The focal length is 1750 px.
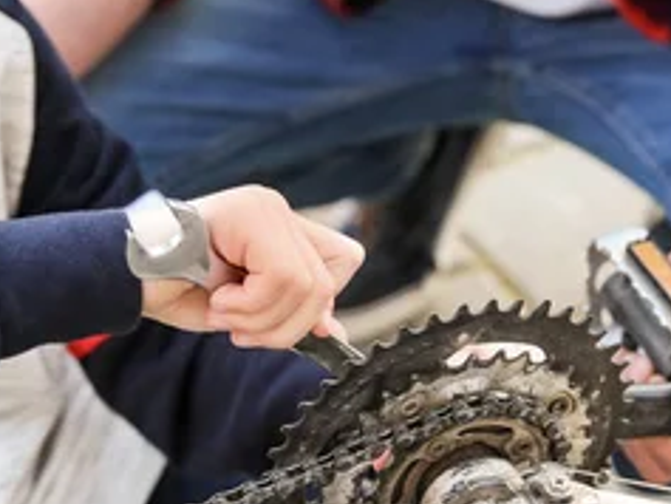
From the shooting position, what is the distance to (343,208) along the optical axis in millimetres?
1920

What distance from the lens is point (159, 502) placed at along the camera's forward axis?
1209 mm

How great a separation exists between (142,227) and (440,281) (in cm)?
115

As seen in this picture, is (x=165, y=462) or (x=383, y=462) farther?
(x=165, y=462)

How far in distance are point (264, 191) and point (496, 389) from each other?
0.17m

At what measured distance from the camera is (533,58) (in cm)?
146

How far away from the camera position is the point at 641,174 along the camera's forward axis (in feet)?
4.63

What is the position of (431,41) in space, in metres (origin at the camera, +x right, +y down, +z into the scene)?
(0.08, -0.18, 1.48)

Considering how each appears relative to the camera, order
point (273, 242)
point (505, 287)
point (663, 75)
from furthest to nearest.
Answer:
point (505, 287) → point (663, 75) → point (273, 242)

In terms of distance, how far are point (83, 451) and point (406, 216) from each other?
684 millimetres

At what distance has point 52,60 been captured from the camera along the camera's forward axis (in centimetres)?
112

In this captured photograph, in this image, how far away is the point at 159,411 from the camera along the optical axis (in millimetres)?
1178

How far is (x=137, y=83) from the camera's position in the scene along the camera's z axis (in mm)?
1469

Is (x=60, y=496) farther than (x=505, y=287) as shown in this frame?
No

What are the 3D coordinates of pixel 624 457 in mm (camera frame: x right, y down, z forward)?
(221, 157, 1337)

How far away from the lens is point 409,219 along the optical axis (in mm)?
1800

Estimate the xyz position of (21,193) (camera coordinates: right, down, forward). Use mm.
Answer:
(-203, -37, 1129)

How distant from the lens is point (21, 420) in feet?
3.79

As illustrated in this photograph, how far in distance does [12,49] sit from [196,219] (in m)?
0.33

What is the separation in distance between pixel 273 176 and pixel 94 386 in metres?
0.43

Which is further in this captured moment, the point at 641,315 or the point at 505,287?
the point at 505,287

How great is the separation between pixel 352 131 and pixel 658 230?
28 centimetres

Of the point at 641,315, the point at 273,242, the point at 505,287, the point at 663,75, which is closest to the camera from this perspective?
the point at 273,242
